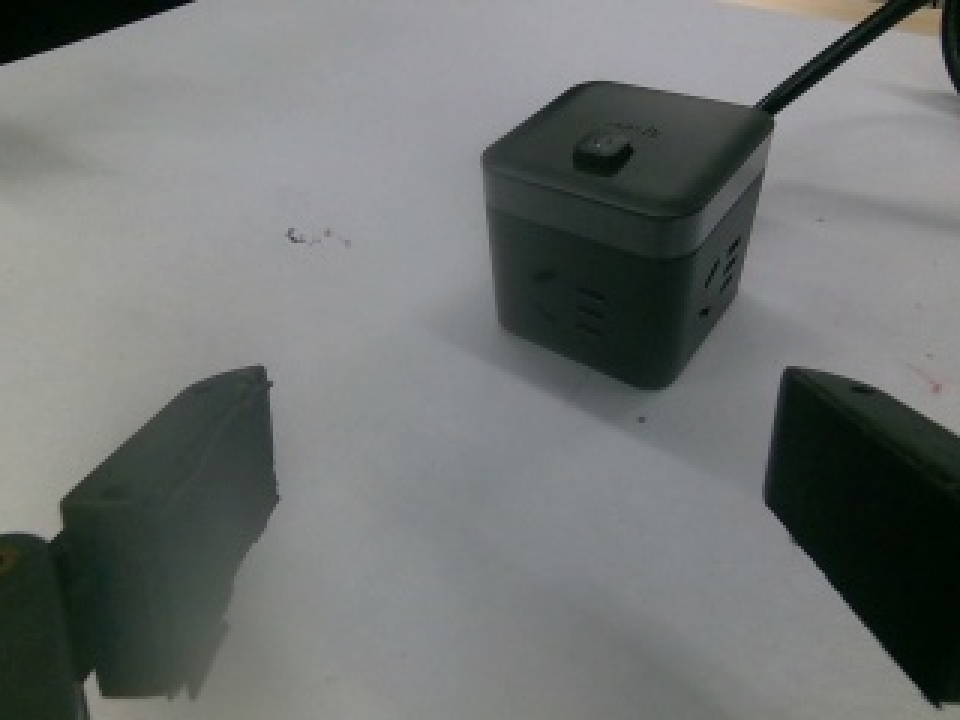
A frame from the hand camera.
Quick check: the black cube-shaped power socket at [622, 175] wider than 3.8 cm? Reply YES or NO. YES
